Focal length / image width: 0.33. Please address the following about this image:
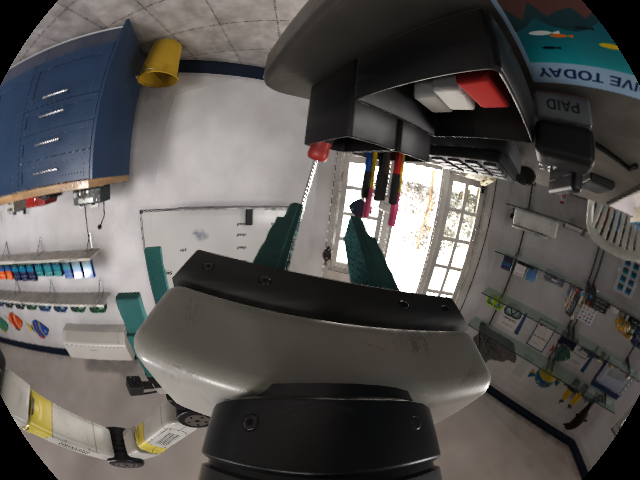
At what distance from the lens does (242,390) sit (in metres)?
0.04

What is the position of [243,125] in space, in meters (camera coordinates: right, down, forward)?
(-0.562, -0.841, 1.349)

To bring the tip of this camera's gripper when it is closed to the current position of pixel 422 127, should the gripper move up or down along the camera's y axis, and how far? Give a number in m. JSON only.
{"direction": "up", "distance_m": 0.114}

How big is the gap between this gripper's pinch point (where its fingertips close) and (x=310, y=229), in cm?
172.7

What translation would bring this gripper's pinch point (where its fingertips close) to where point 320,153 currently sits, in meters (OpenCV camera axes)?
(-0.003, -0.087, 0.055)

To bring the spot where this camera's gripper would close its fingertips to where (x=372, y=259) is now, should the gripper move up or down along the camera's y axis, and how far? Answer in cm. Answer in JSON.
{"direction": "down", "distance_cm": 2.6}

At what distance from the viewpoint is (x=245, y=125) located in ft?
4.45

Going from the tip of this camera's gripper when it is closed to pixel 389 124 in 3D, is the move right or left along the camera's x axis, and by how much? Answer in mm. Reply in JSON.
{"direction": "right", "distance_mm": 67}

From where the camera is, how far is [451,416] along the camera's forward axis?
1.17m

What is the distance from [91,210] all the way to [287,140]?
165.9 centimetres

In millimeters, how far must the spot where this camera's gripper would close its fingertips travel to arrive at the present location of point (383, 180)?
119

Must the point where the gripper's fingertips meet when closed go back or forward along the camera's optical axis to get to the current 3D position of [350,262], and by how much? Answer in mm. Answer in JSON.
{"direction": "back", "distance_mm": 36}

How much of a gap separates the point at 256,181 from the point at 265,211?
0.814ft

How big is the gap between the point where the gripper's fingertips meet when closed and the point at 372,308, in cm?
12.4

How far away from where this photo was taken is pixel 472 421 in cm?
105.2

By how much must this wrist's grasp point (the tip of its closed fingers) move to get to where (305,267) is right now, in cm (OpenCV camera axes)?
(-14.0, 27.5, 182.2)

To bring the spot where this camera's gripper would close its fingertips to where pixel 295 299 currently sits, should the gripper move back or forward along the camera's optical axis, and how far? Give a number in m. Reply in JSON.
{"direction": "back", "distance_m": 0.121}

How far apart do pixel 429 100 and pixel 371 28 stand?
95mm

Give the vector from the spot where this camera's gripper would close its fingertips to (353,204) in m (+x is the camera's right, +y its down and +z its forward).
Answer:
(0.281, -0.286, 1.601)

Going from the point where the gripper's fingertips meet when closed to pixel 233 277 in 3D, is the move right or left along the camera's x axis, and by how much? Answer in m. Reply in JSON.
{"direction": "left", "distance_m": 0.032}
